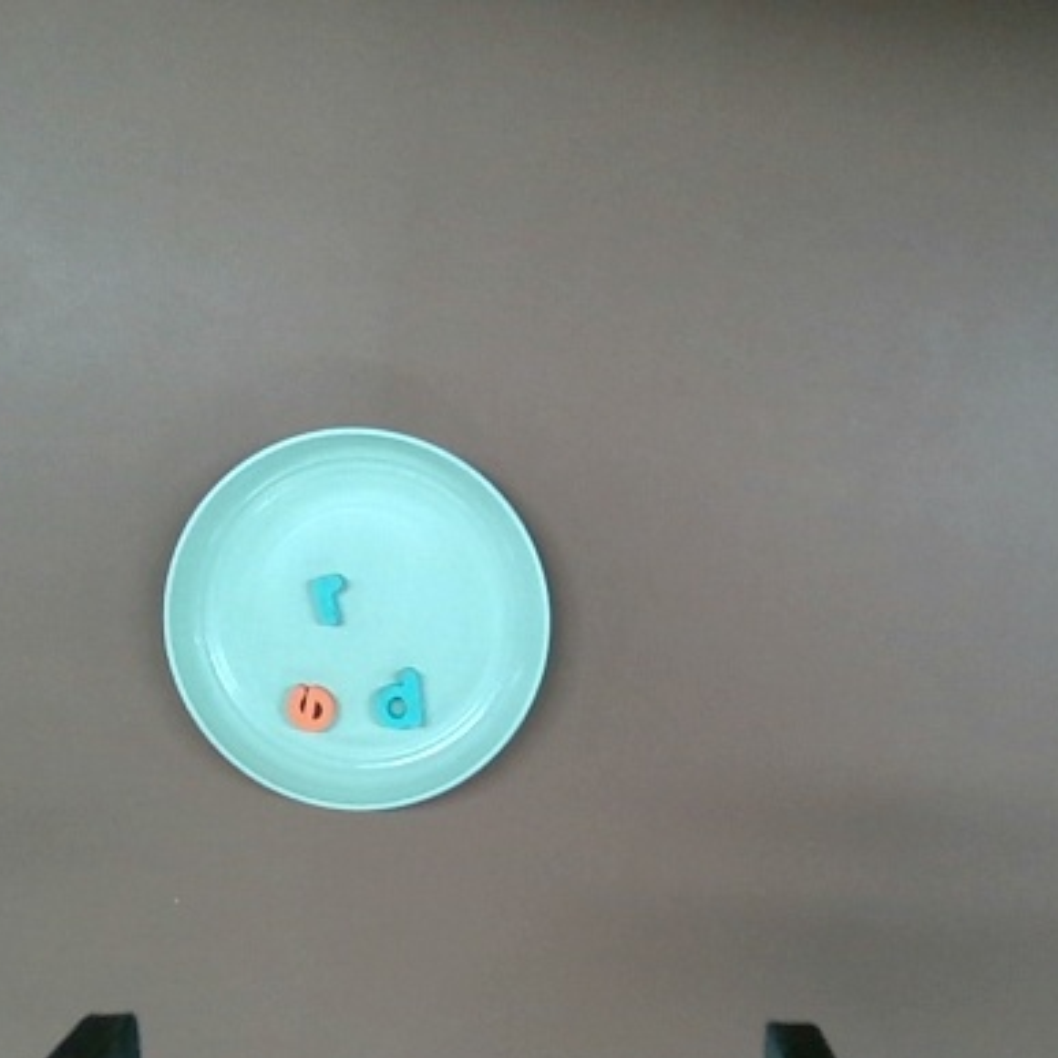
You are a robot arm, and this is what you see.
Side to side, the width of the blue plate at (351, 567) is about 0.198 meters.
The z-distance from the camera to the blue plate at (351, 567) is 0.561 meters.
